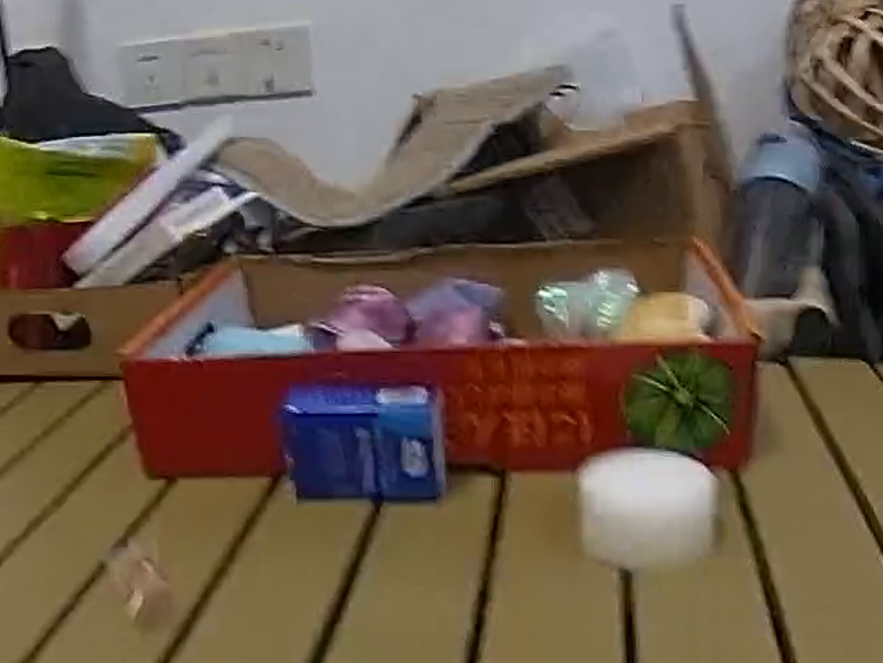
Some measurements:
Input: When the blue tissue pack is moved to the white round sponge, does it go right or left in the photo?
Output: Right.
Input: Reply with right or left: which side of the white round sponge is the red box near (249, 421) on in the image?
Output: Left.
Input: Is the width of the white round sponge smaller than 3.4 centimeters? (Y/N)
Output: N.
